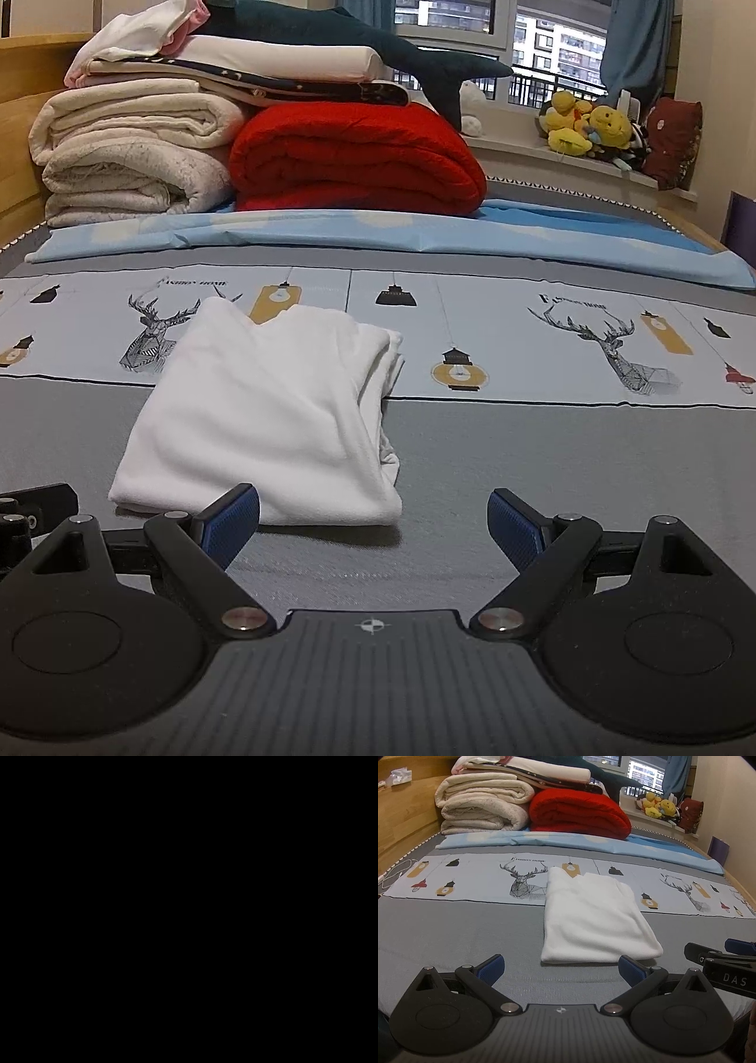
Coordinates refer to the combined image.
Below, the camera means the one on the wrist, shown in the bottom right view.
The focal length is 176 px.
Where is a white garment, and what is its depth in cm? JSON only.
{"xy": [590, 917], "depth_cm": 35.0}
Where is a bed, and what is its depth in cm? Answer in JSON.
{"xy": [461, 936], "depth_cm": 33.4}
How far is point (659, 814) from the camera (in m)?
1.231
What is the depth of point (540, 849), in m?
0.710
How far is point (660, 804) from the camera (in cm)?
124.4
